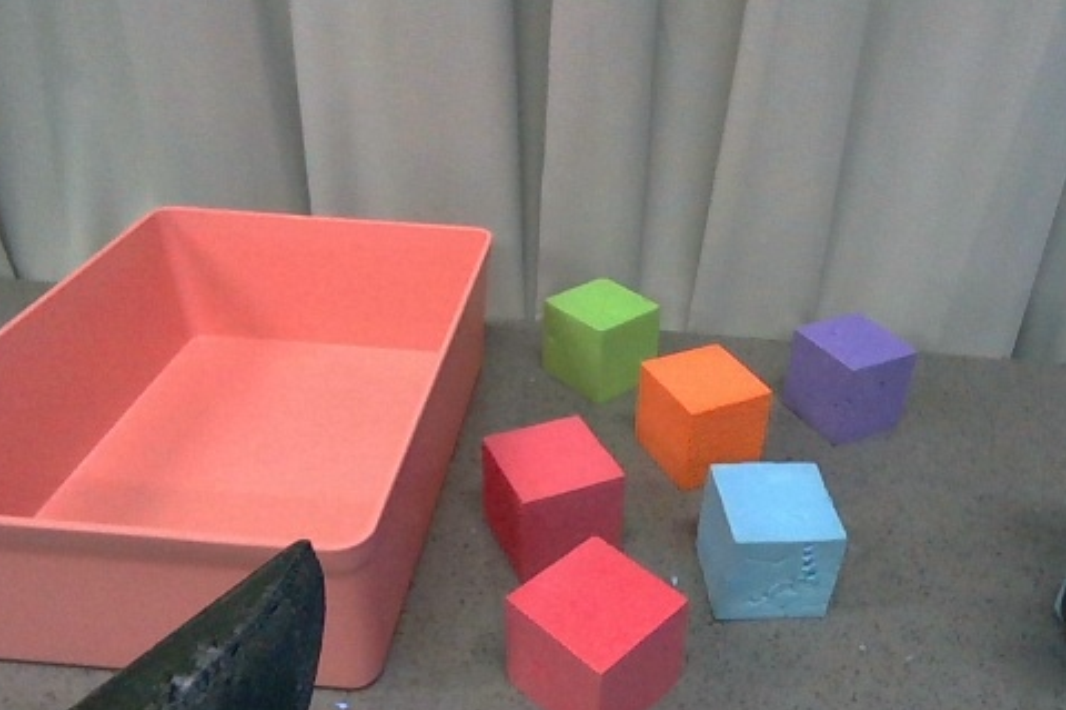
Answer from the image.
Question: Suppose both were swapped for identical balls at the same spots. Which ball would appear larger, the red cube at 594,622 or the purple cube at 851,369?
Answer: the red cube

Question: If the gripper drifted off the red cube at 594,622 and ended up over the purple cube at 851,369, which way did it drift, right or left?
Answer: right

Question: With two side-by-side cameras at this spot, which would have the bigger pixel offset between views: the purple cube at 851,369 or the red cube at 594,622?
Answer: the red cube

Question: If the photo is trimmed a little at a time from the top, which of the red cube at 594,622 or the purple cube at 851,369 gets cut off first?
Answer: the purple cube

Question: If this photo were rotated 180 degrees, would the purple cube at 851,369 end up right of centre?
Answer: no

